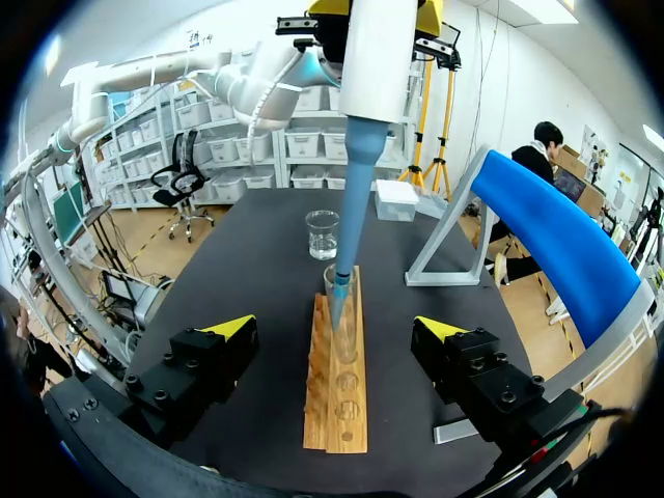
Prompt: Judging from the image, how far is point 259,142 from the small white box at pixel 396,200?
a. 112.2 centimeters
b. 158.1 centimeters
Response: b. 158.1 centimeters

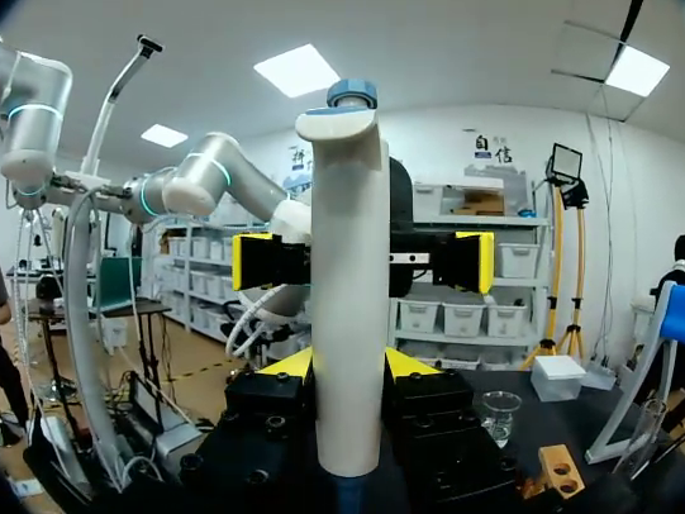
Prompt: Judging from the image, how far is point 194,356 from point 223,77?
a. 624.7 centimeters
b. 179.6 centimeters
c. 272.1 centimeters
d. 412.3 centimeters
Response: c. 272.1 centimeters

